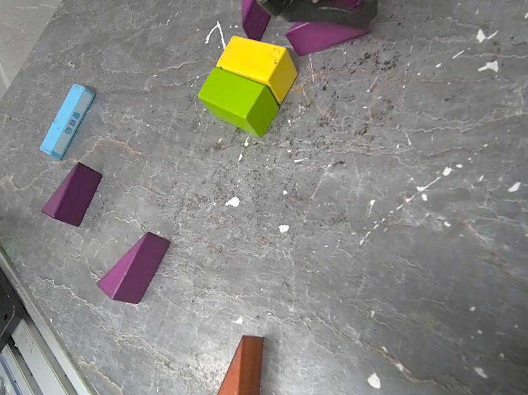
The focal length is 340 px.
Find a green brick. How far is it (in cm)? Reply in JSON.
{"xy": [238, 100], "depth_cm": 26.8}
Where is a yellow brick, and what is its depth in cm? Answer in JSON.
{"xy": [258, 60], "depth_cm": 26.9}
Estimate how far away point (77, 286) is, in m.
0.33
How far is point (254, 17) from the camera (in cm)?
30.0
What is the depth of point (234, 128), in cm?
30.1
